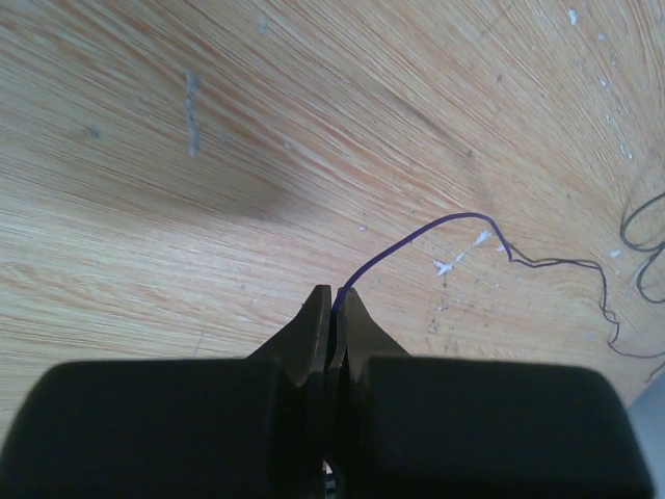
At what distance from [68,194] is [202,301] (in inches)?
2.50

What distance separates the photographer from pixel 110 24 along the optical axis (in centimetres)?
10.3

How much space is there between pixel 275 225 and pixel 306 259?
0.025 m

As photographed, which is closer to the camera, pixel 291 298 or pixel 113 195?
pixel 113 195

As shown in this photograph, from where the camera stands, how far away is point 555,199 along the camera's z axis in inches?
9.73

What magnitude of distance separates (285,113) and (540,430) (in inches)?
5.00

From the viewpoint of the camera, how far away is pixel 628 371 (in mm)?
585

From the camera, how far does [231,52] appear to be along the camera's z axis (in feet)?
0.394

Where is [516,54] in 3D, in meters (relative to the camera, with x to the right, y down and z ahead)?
(0.078, -0.083, 0.172)

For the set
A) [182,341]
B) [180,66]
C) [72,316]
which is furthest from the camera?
[182,341]

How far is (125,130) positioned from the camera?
0.118 meters

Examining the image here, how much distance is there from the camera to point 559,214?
260 mm

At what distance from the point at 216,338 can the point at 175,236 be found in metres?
0.056

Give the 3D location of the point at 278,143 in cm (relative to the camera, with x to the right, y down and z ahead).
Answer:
(-1.9, -3.7, 14.3)

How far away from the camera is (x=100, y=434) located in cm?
3.1

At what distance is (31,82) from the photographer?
10.2cm

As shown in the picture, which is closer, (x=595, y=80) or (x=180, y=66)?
(x=180, y=66)
